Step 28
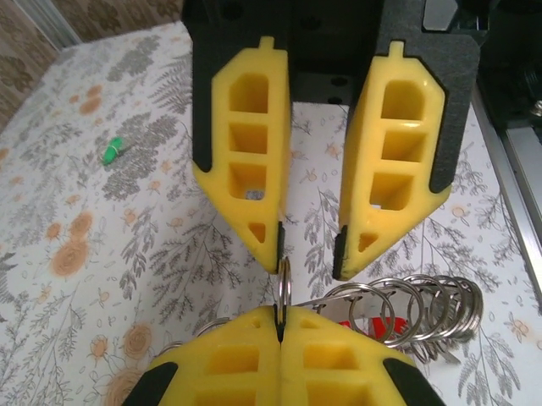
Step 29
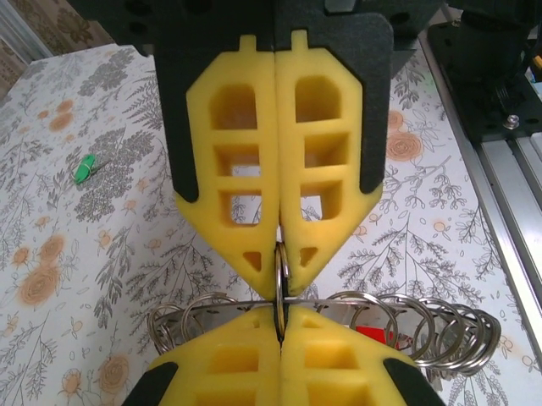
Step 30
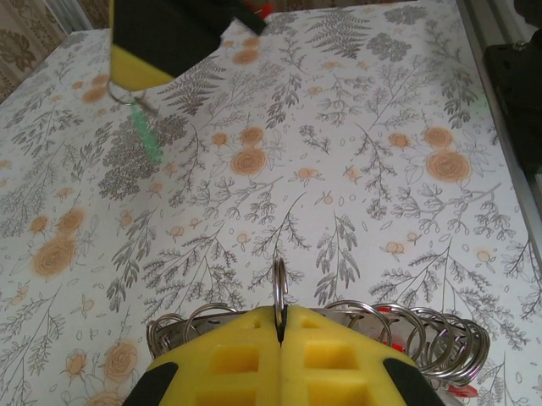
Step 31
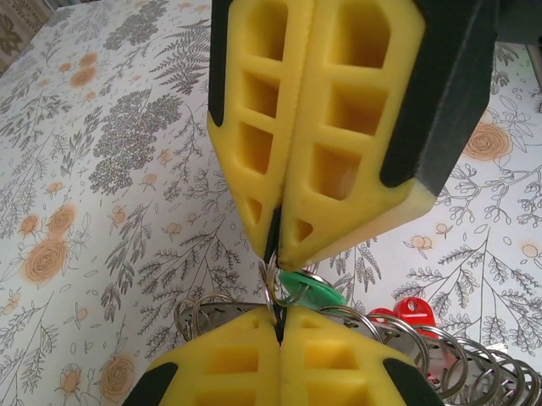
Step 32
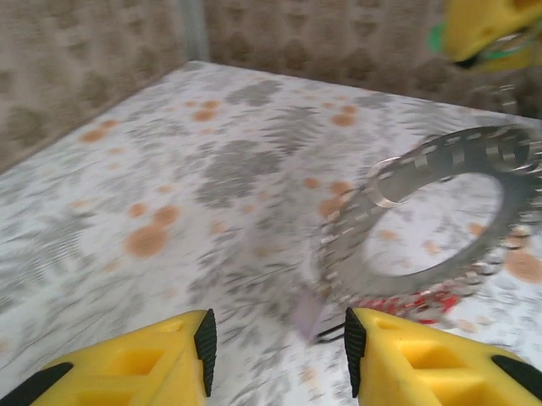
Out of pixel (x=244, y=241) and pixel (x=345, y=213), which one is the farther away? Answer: Pixel (x=244, y=241).
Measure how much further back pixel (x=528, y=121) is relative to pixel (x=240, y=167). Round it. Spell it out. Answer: Eight centimetres.
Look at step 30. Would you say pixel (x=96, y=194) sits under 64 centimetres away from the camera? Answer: Yes.
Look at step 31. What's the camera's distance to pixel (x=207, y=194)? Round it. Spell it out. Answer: Thirty centimetres.
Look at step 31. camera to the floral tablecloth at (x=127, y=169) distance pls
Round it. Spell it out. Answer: Thirty-four centimetres.
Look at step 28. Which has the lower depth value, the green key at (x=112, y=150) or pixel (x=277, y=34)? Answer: Pixel (x=277, y=34).
